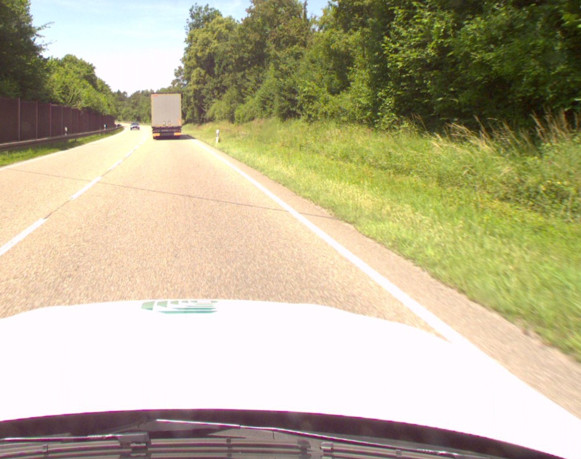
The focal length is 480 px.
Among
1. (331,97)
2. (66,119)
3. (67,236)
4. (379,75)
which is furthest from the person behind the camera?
(66,119)

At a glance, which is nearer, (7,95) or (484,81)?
(484,81)

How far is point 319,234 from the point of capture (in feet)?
22.2

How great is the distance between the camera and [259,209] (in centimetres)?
836

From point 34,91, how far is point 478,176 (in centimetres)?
2991

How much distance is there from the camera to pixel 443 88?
548 inches

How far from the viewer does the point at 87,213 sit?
7712 mm

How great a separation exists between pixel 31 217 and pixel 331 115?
63.4ft

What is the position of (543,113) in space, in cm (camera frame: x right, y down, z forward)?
(538, -262, 1184)

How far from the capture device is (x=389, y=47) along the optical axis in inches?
619

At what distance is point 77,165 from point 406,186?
11546 mm

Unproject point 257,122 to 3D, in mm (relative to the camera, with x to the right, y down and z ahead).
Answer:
(-2723, -8578, 39400)

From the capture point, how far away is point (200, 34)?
73.0 metres

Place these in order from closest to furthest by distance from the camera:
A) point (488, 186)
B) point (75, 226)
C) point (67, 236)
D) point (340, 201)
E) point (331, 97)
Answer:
1. point (67, 236)
2. point (75, 226)
3. point (340, 201)
4. point (488, 186)
5. point (331, 97)

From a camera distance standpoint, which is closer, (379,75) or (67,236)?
(67,236)

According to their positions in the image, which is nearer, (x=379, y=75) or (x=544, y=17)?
(x=544, y=17)

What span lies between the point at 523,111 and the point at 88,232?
33.0ft

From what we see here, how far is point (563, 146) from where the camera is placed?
30.9 ft

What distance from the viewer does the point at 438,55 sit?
45.1 ft

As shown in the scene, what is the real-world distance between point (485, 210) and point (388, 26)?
9.67 m

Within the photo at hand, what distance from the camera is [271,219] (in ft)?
24.9

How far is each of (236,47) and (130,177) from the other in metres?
36.6

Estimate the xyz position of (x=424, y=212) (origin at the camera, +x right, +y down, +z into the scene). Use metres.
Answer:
(1.99, -0.33, 8.32)
